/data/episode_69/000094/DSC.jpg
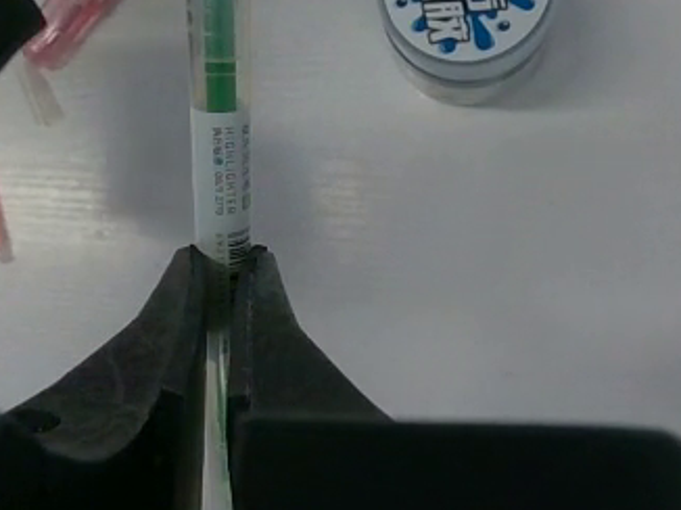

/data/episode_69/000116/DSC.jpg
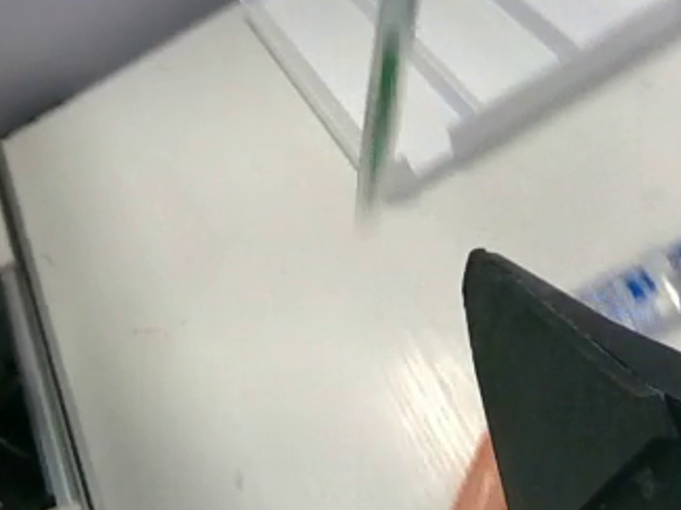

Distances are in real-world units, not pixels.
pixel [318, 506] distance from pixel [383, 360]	9.0 cm
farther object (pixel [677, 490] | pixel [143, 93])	pixel [143, 93]
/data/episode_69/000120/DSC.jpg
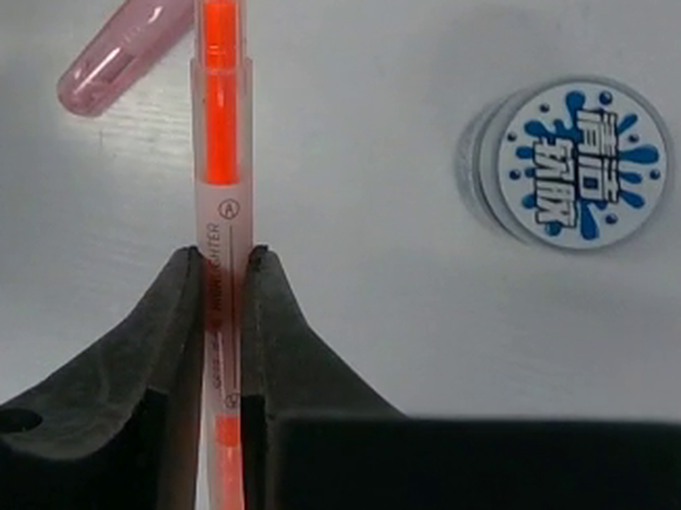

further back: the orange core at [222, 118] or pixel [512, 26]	pixel [512, 26]
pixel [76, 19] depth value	34.8 cm
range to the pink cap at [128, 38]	33.7 cm
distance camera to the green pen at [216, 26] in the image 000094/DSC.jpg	12.3 cm
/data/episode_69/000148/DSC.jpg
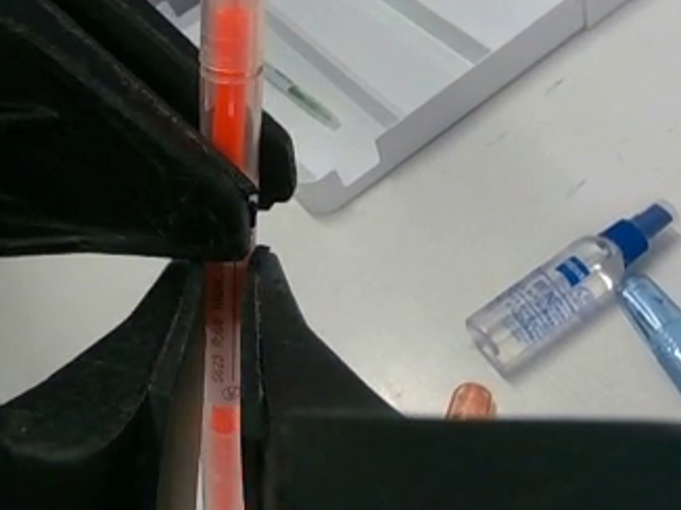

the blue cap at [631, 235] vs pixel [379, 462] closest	pixel [379, 462]
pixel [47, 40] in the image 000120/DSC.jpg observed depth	34.8 cm
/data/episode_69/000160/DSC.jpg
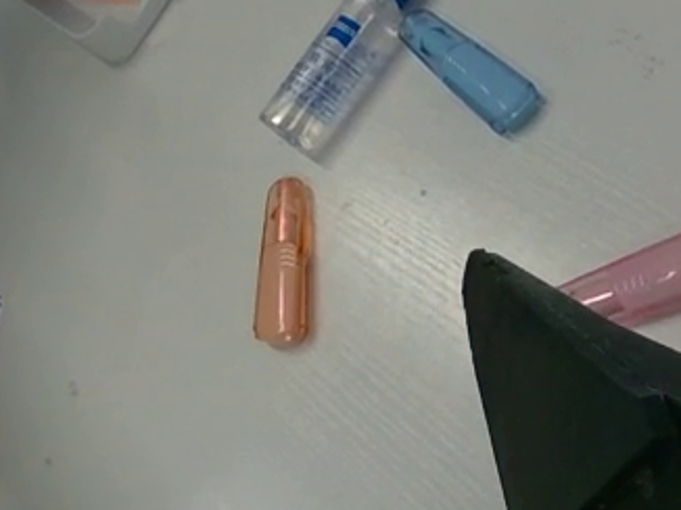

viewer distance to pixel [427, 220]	39.2 cm
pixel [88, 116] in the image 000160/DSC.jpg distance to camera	50.2 cm
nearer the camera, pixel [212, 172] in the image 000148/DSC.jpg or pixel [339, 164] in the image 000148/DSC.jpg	pixel [212, 172] in the image 000148/DSC.jpg
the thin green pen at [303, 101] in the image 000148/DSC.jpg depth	61.1 cm
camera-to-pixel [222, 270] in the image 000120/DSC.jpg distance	13.4 cm
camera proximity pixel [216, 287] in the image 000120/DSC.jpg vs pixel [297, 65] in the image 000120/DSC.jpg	pixel [216, 287] in the image 000120/DSC.jpg
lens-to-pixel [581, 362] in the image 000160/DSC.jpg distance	9.9 cm
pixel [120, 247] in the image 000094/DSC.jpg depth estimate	37.8 cm
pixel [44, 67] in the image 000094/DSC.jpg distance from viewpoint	38.4 cm
